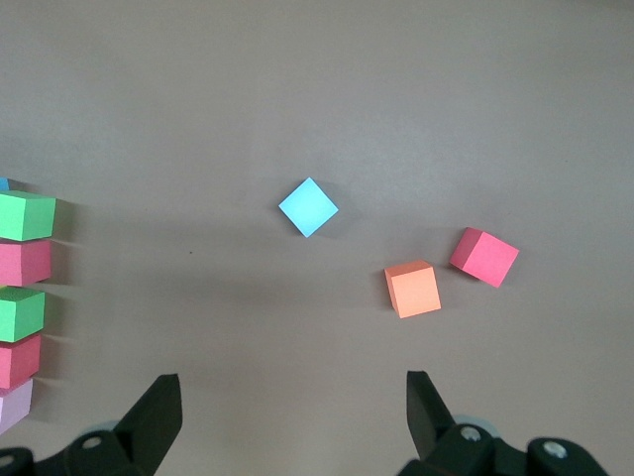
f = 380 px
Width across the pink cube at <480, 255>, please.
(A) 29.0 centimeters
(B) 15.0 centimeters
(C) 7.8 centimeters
C
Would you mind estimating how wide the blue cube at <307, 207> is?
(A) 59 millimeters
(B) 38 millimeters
A
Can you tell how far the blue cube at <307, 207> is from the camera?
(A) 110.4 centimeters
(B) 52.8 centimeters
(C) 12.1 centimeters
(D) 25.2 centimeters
B
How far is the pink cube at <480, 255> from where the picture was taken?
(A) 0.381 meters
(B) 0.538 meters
B
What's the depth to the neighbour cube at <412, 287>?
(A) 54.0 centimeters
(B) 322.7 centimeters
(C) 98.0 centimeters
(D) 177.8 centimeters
A
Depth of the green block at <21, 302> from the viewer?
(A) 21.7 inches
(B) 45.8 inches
A
